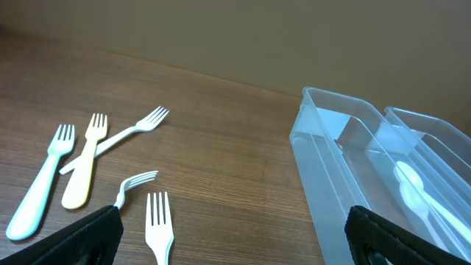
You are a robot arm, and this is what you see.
Which side of the white fork seen at [159, 232] would you tap to send it toward the middle of the picture, left or right?
=> left
Which side of the yellow plastic fork seen at [76, 194], right or left, should a spoon go if it must sit between the yellow plastic fork seen at [76, 194] and the white fork seen at [159, 232] in the picture?
=> right
Is the yellow plastic fork seen at [76, 194] less or more of a hazard to an arm working on the right side of the view than to one on the left?
=> less
